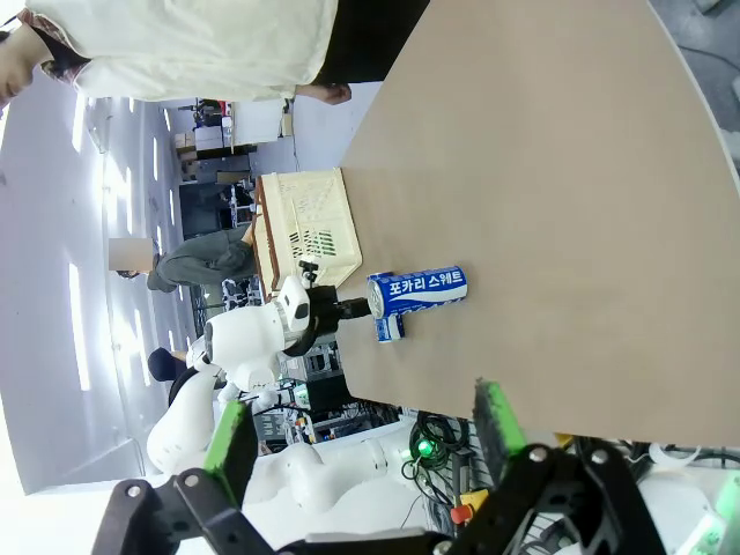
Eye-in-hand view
Query: Edge to edge, how wide is the blue can at pixel (x=414, y=291) in cm?
Result: approximately 5.0 cm
Query: Guess the length of the blue can at pixel (x=414, y=291). I need it in cm.
Result: approximately 13.8 cm
Query: Need depth of the blue can at pixel (x=414, y=291) from the camera. I need it in cm.
Result: approximately 54.6 cm
Query: Can you tell how far the basket at pixel (x=306, y=224) is from the camera in cm?
Result: approximately 92.8 cm
